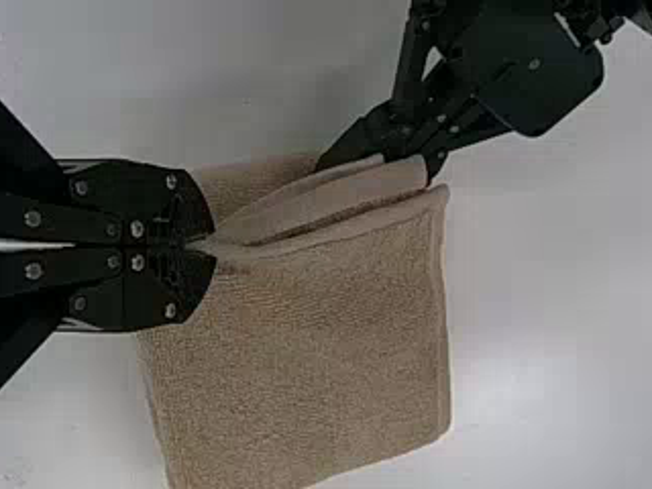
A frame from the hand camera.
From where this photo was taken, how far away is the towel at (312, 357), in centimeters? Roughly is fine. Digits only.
27

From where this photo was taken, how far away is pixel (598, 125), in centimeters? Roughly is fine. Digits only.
34

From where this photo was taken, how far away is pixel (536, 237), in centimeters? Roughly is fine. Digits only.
34

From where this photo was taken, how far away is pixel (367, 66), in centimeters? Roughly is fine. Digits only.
28

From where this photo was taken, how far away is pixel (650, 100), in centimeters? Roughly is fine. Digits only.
35

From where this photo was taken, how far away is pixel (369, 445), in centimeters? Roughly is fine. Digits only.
29

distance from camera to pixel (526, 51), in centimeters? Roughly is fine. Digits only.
17

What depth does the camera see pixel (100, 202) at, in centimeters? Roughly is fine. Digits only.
15

